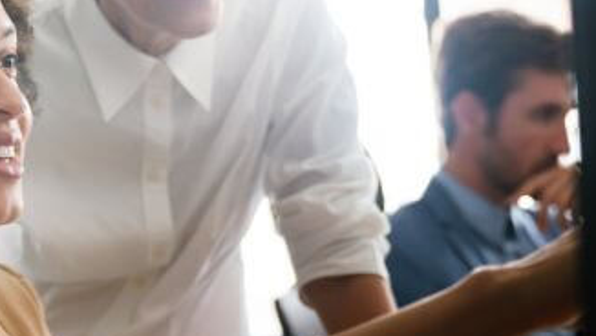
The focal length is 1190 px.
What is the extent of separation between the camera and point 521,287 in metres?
0.72

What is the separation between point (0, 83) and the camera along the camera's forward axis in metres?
1.06

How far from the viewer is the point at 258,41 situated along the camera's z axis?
5.28 feet

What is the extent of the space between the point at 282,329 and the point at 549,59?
22.9 inches

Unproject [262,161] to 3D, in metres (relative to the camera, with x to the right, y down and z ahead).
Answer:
(-0.05, -0.01, 1.62)

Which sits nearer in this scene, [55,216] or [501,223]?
[55,216]

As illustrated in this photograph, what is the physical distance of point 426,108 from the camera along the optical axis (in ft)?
12.0

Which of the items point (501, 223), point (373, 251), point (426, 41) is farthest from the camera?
point (426, 41)

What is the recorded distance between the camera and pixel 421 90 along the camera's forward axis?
3.66 m

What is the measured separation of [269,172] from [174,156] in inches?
5.3

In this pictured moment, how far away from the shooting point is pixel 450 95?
1888mm

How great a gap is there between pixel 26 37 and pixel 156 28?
0.22 m

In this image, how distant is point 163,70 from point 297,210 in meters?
0.25

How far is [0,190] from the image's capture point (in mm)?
1044

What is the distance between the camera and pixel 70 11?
62.2 inches

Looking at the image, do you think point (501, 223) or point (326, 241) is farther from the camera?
point (501, 223)

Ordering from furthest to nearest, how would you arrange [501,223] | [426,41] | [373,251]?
[426,41] > [501,223] > [373,251]

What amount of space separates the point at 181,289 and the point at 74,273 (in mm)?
149

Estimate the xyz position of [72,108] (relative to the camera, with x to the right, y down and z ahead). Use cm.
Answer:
(-30, -8, 155)

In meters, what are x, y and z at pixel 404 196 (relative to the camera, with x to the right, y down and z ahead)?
(0.36, 0.09, 3.97)

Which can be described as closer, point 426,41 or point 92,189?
point 92,189

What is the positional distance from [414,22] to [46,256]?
91.0 inches

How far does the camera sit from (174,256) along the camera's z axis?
1.59 meters
